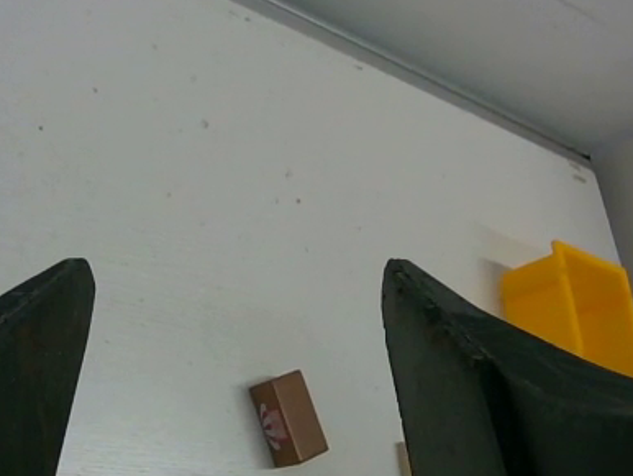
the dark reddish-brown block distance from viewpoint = 16.8 inches.
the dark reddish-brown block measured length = 2.2 inches.
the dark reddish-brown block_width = 1.5 inches.
